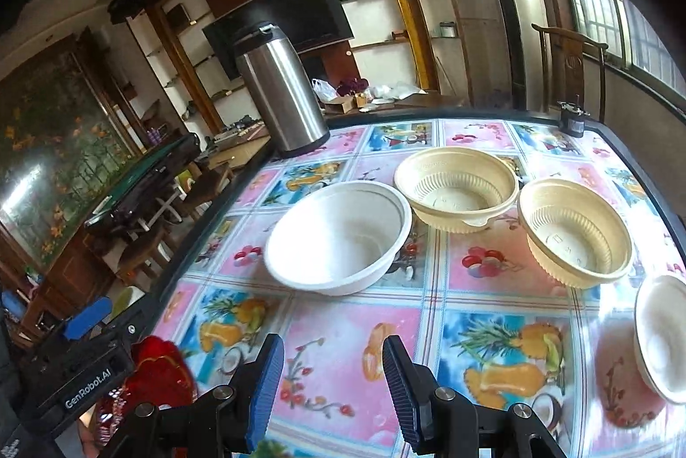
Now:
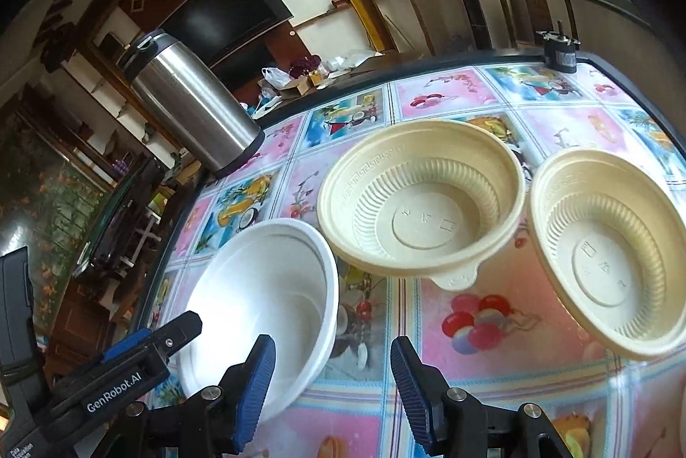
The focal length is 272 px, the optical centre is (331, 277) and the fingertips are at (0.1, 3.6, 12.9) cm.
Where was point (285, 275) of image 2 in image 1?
[357, 222]
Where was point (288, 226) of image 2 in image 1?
[375, 184]
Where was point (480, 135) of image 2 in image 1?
[499, 163]
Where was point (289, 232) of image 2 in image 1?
[374, 189]
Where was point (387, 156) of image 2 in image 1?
[436, 165]
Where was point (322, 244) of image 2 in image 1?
[402, 197]
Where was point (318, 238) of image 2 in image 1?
[398, 193]
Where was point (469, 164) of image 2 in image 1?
[488, 180]
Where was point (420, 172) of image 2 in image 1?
[455, 180]
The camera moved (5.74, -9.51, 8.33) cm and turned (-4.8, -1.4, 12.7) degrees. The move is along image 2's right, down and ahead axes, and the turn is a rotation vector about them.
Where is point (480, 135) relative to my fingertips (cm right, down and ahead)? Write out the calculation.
Same point in image 1: (499, 163)
Lens distortion: too large to triangulate
Estimated depth ≈ 15.6 cm
Right of the camera ≈ 10.8 cm
Down from the camera ≈ -10.3 cm
Offset = (right, down, depth) - fingertips = (10.8, -10.3, 15.6) - (0.1, 3.6, 12.9) = (10.7, -13.9, 2.7) cm
Between the fingers? no
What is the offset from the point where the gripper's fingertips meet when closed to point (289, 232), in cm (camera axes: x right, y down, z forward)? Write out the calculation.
Same point in image 1: (374, 189)
Lens distortion: too large to triangulate
Estimated depth ≈ 18.8 cm
Right of the camera = (x - centre x) * depth / focal length = (289 - 331) * 18.8 / 272 = -2.9 cm
Down from the camera = (y - centre y) * depth / focal length = (232 - 277) * 18.8 / 272 = -3.1 cm
Offset = (right, down, depth) - fingertips = (-2.9, -3.1, 18.8) - (0.1, 3.6, 12.9) = (-3.0, -6.7, 5.9) cm
Between the fingers? no
